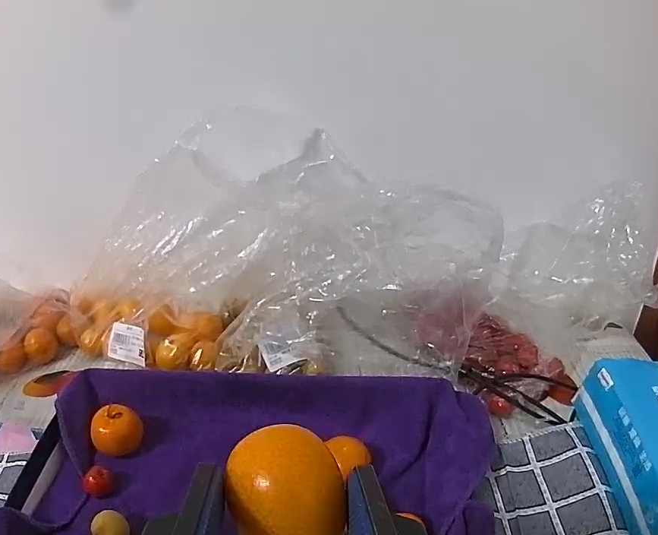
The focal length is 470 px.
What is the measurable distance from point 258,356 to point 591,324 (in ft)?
1.166

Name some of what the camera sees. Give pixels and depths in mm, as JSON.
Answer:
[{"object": "blue tissue pack", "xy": [653, 458], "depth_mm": 248}, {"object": "pear-shaped orange fruit", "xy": [288, 500], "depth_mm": 98}]

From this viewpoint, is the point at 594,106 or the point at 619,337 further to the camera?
the point at 619,337

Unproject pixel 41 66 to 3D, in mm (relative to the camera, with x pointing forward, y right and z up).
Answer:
(404, -296, 235)

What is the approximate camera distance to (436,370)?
1.273 ft

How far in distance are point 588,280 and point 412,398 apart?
0.736 feet

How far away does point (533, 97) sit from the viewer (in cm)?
43.6

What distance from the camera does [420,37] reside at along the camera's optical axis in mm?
414

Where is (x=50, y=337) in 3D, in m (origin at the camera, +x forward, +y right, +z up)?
(0.446, -0.306, -0.066)

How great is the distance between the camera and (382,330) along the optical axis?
39.1 centimetres

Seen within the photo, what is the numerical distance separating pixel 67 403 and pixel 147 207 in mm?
191

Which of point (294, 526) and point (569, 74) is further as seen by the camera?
point (569, 74)

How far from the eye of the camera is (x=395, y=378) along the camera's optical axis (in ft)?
1.206

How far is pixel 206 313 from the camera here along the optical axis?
1.477 feet

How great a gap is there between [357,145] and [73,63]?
31.0 centimetres

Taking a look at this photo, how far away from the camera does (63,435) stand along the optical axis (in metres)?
0.315

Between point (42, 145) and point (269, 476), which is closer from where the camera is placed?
point (269, 476)

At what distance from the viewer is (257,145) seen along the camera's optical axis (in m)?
0.459
